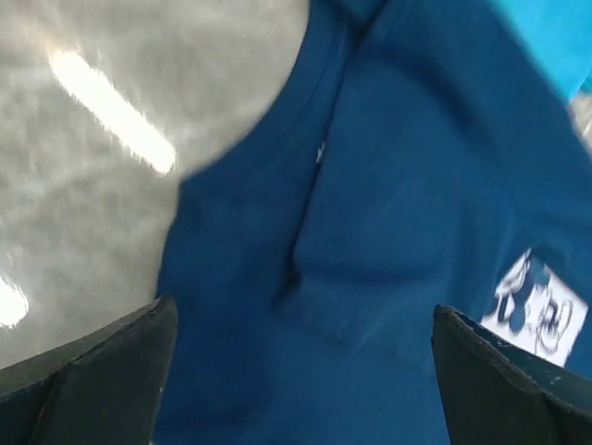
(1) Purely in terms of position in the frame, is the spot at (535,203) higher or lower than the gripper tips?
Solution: higher
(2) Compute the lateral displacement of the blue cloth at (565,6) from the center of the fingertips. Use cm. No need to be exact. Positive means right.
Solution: +17
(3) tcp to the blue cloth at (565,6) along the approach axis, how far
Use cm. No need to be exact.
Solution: 25
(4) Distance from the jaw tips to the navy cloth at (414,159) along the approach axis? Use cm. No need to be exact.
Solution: 17
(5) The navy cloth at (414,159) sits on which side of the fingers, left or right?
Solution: right
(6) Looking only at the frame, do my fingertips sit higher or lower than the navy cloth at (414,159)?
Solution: lower
